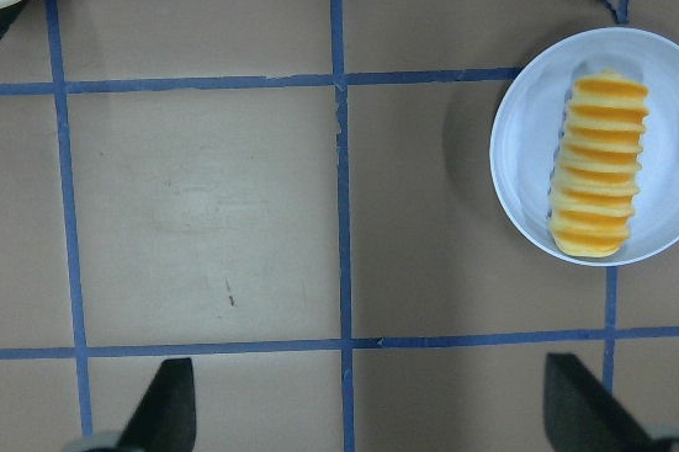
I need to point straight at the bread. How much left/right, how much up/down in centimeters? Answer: right by 20.3, up by 0.8
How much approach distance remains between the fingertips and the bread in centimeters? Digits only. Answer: 30.2
